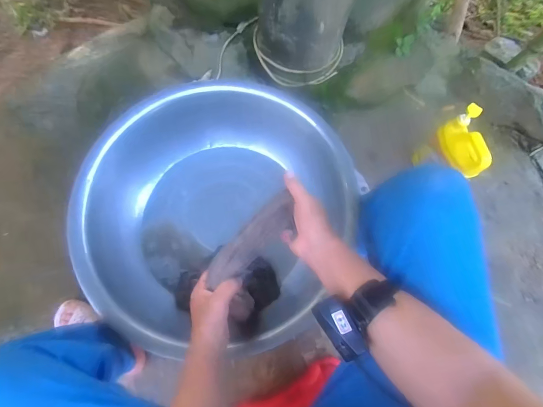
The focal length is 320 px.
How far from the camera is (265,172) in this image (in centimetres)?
90.4

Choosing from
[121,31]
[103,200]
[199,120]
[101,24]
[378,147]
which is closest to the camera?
[103,200]

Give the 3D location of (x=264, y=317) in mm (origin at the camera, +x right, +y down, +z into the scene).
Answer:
(-18, 264, 744)

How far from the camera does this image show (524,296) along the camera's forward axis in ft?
2.788

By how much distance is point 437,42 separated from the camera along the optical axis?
3.782 ft

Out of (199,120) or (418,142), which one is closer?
(199,120)

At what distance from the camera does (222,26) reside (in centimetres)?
103.6

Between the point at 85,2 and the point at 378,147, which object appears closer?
the point at 378,147

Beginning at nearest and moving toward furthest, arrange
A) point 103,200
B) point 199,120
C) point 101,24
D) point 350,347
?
1. point 350,347
2. point 103,200
3. point 199,120
4. point 101,24

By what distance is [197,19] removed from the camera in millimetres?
1059

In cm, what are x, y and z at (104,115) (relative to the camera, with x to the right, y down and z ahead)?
(-52.6, -27.6, 100.1)

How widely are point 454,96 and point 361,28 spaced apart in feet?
1.180

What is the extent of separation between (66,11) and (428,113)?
6.182 feet

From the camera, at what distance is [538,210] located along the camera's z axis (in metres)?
0.935

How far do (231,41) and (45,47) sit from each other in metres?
1.141

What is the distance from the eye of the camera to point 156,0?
43.87 inches

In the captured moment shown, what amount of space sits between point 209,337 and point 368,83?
969 millimetres

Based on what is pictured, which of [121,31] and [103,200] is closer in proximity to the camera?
[103,200]

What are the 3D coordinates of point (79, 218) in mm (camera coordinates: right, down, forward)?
(-430, 33, 708)

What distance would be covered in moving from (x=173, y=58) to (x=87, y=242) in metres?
0.673

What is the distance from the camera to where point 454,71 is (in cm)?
108.0

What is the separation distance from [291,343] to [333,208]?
0.349 m

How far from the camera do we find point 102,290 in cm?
66.8
